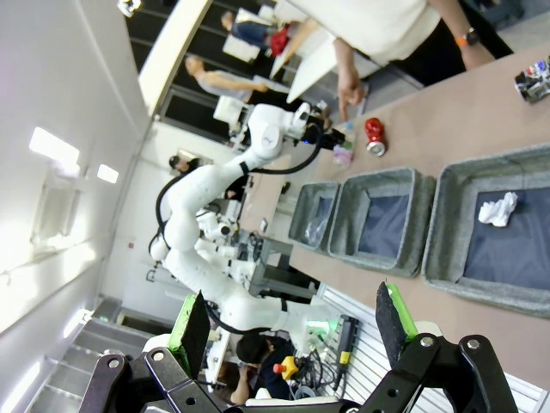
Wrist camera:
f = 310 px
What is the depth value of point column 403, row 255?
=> about 0.59 m
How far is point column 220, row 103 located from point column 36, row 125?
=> about 3.46 m
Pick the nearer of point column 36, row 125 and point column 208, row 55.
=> point column 36, row 125
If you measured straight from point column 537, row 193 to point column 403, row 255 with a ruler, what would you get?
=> about 0.29 m
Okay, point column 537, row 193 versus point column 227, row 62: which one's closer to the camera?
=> point column 537, row 193
